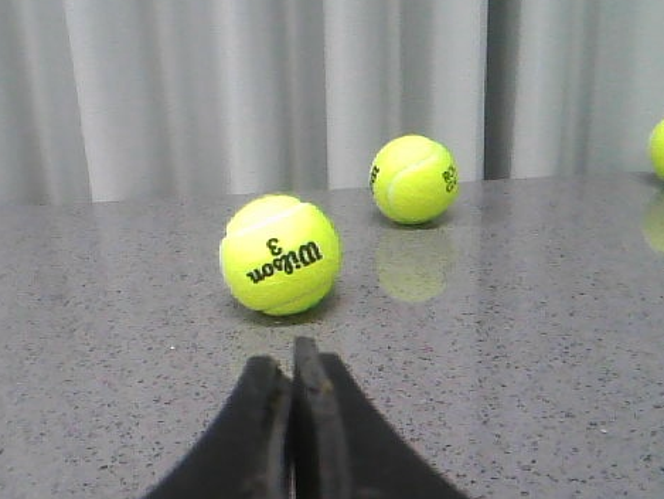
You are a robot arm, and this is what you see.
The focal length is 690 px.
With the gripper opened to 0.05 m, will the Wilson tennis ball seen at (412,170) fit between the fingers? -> no
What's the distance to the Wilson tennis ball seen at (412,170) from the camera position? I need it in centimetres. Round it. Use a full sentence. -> The range from the camera to the Wilson tennis ball seen at (412,170) is 51 cm.
